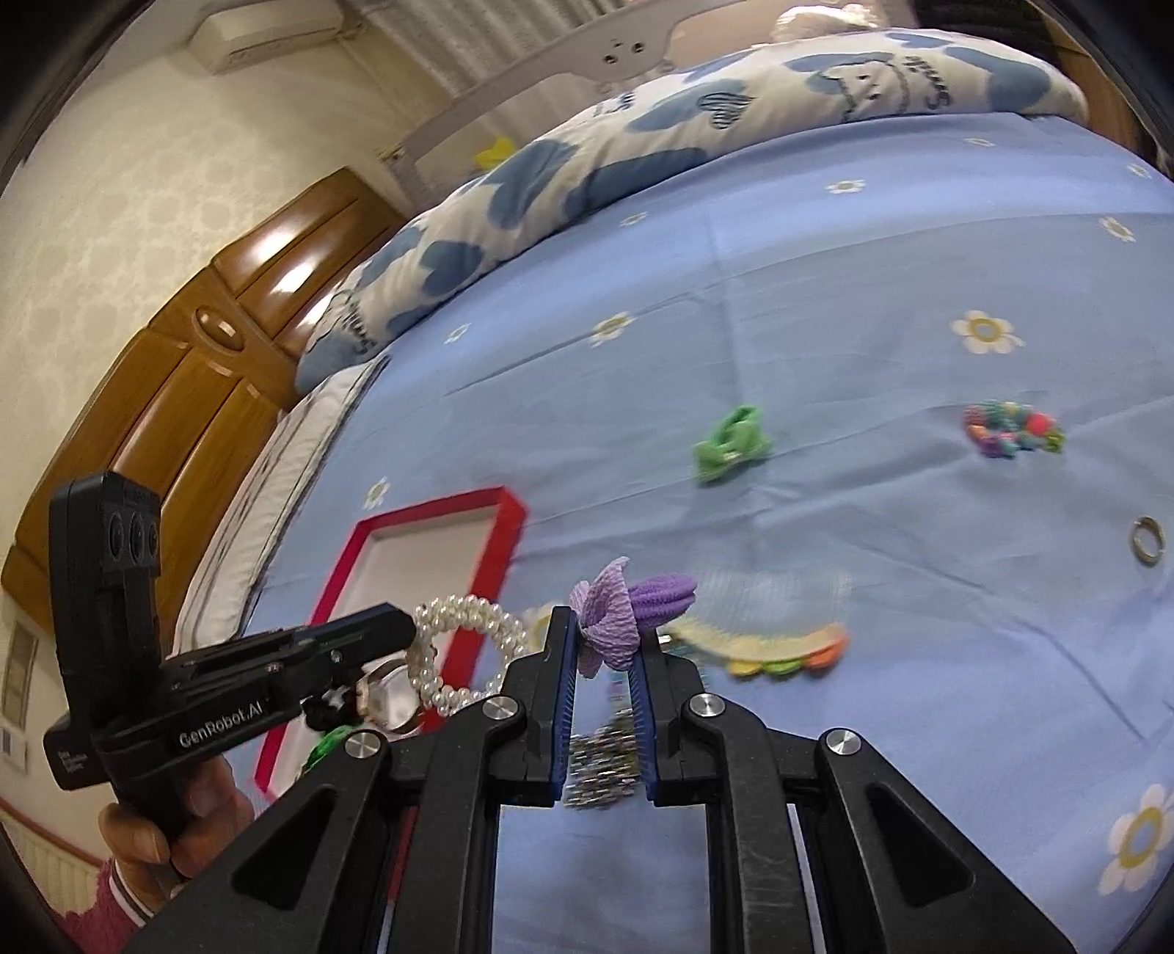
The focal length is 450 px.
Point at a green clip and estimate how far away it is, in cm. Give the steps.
Position in the image: (739, 442)
Edge pixels: (695, 458), (761, 428)
Size in pixels = √((761 − 695)² + (458 − 428)²) = 72 px
Physical size ≈ 4.1 cm
Distance from the camera = focal length × physical size / size in pixels = 450 × 4.1 / 72 = 25.6 cm
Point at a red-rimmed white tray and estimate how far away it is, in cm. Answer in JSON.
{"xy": [405, 558], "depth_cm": 37.1}
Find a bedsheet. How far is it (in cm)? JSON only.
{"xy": [817, 279], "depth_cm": 30.2}
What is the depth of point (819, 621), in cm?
17.2
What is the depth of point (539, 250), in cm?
71.1
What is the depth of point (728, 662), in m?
0.182
